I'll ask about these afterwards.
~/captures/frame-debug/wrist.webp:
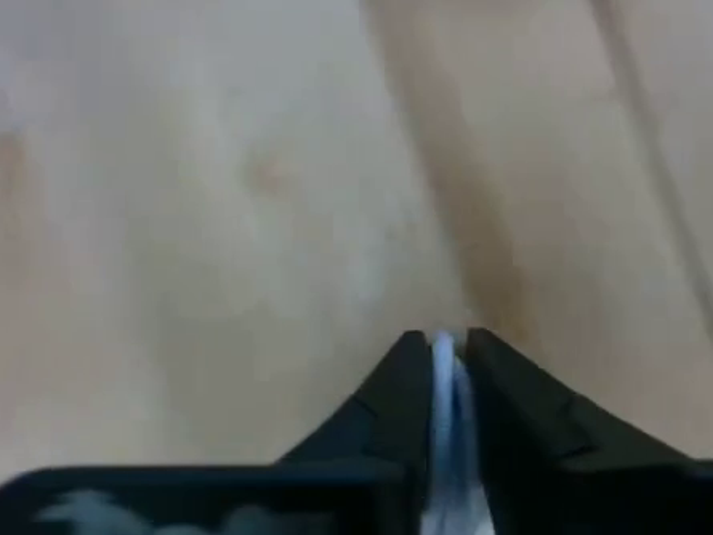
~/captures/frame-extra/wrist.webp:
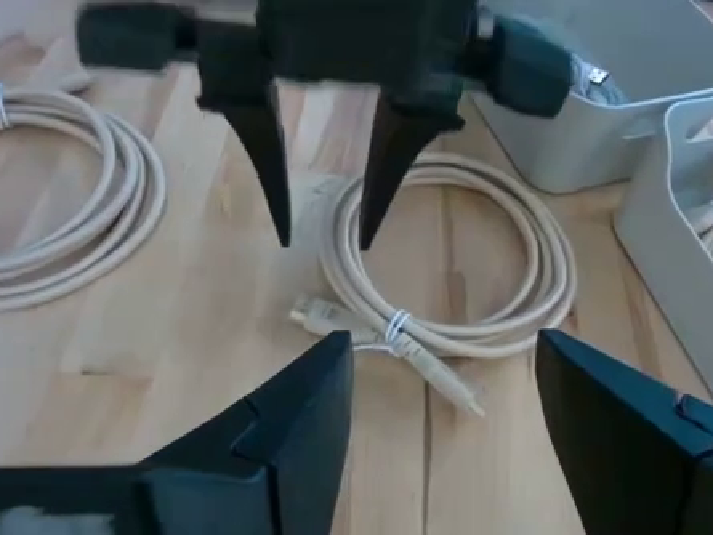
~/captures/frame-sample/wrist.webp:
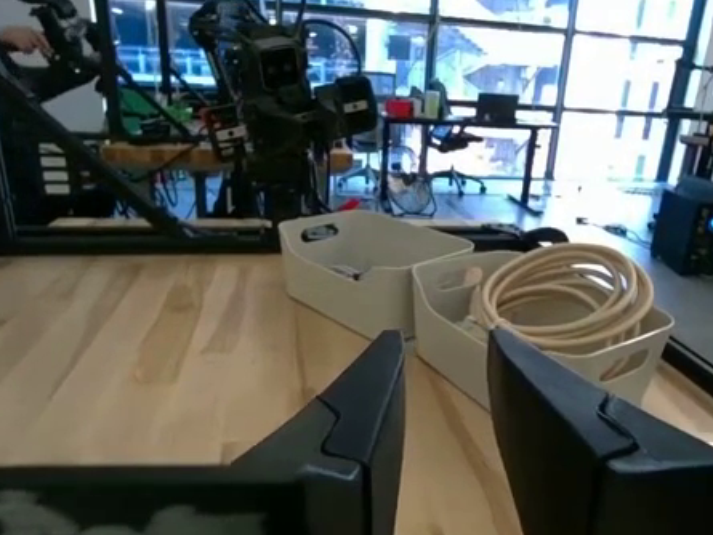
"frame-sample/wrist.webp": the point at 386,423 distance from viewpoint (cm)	7.0
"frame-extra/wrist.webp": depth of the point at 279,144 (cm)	21.4
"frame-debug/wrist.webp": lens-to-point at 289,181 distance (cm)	11.3
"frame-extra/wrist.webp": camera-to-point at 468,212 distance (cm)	31.7
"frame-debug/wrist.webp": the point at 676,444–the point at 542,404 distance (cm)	4.5
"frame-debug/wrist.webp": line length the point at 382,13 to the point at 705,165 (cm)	7.0
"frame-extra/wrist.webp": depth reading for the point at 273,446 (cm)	6.3
